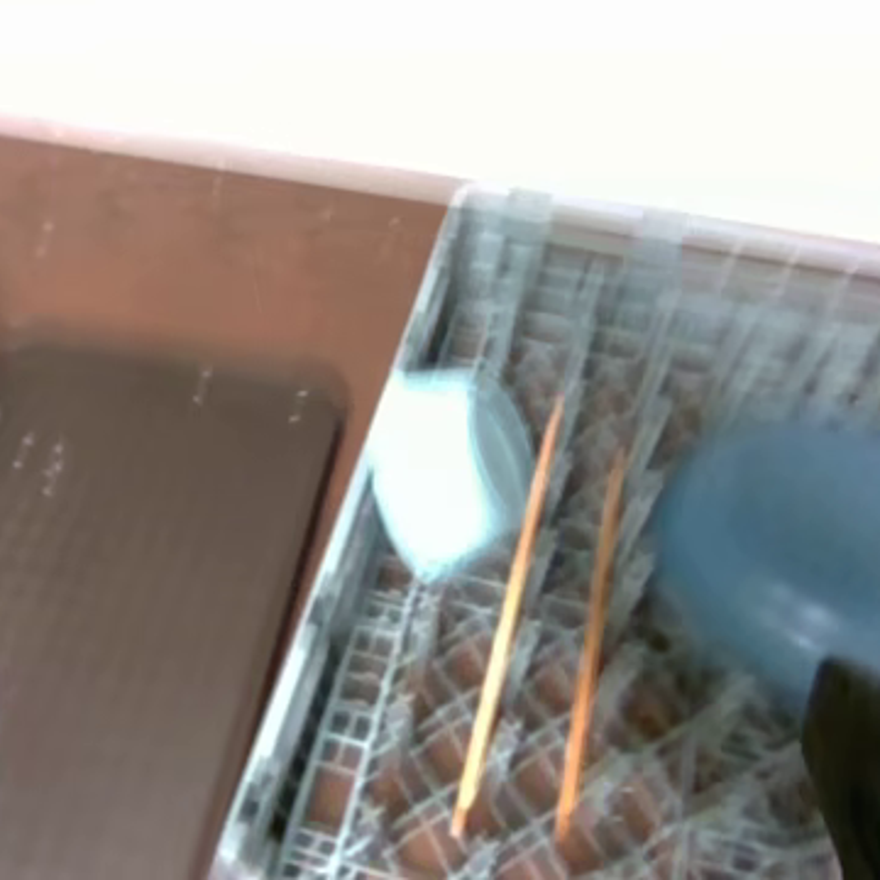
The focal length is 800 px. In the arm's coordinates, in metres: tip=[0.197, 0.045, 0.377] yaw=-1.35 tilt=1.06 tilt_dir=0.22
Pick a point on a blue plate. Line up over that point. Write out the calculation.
Blue plate: pixel (829, 548)
Where the gripper would land: below the image
Error right in the image ≈ 0.217 m
Error up in the image ≈ 0.166 m
Image right, in the arm's axes = (cos(yaw), sin(yaw)) = (cos(-1.35), sin(-1.35)) = (0.219, -0.976)
Image up, in the arm's axes = (-sin(yaw), cos(yaw)) = (0.976, 0.219)
Move = error right · image right + error up · image up = 0.217 · (0.219, -0.976) + 0.166 · (0.976, 0.219) = (0.210, -0.175) m
Goal = tip + move = (0.197, 0.045) + (0.210, -0.175) = (0.407, -0.130) m
Length of the move = √(0.210² + (-0.175)²) = 0.273 m
Lined up to begin with (within 0.02 m)? 0.273 ≥ 0.02, so no
